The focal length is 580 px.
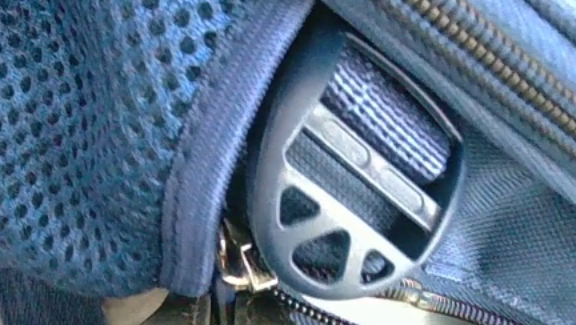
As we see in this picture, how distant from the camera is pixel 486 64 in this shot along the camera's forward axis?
94 millimetres

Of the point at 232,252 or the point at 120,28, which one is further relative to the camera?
the point at 232,252

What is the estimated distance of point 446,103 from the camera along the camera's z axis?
0.336 feet

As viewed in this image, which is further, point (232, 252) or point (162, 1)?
point (232, 252)

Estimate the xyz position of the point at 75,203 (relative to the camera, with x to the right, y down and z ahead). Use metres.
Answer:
(-0.037, 0.007, 0.098)

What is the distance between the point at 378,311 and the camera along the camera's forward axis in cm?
13.6

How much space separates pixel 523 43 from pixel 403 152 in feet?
0.08

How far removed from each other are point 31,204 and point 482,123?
0.257 feet

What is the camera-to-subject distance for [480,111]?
10.1 centimetres

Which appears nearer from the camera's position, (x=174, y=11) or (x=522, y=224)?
(x=174, y=11)

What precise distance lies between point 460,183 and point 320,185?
2.6 centimetres

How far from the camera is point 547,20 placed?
100mm

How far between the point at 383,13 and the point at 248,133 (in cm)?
2.8

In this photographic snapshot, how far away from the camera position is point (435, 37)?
9.0 centimetres

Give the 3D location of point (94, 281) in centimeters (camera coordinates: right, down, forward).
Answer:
(-3.5, 2.2, 10.0)

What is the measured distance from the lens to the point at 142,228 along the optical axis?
98mm

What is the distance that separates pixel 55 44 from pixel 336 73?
0.05m

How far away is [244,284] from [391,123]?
0.04m

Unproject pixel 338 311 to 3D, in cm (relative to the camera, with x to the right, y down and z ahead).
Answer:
(1.1, 3.3, 12.7)

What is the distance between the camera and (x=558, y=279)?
13.2 centimetres

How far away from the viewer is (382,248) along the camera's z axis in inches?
4.05
